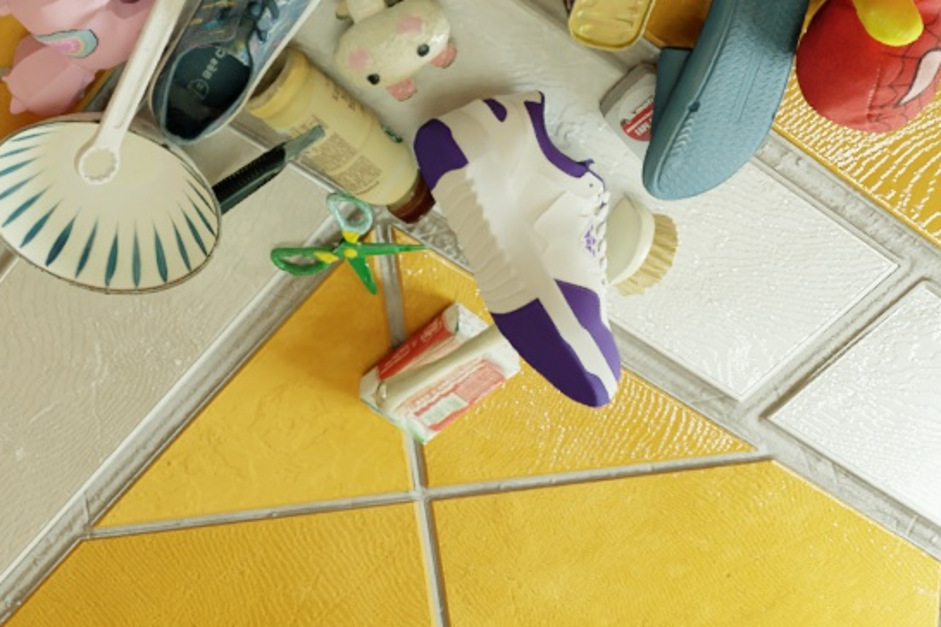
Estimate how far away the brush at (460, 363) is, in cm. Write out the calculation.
Opposite edges: (385, 415), (669, 219)
Actual size across the line of sight ≈ 26.7 cm
Apparent size = √((669 − 385)² + (415 − 219)²) = 345 px
Focal length ≈ 1580 px
Distance from the camera = focal length × actual size / apparent size = 1580 × 26.7 / 345 = 122.3 cm
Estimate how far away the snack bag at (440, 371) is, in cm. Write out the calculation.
Opposite edges: (384, 418), (493, 329)
Actual size across the line of sight ≈ 11.5 cm
Apparent size = √((493 − 384)² + (418 − 329)²) = 141 px
Distance from the camera = focal length × actual size / apparent size = 1580 × 11.5 / 141 = 128.9 cm
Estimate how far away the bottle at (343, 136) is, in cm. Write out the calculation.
Opposite edges: (264, 75), (427, 212)
Actual size across the line of sight ≈ 15.5 cm
Apparent size = √((427 − 264)² + (212 − 75)²) = 213 px
Distance from the camera = focal length × actual size / apparent size = 1580 × 15.5 / 213 = 115.0 cm
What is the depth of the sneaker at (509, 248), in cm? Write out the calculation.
Opposite edges: (467, 103), (611, 400)
Actual size across the line of sight ≈ 24.2 cm
Apparent size = √((611 − 467)² + (400 − 103)²) = 330 px
Distance from the camera = focal length × actual size / apparent size = 1580 × 24.2 / 330 = 115.9 cm
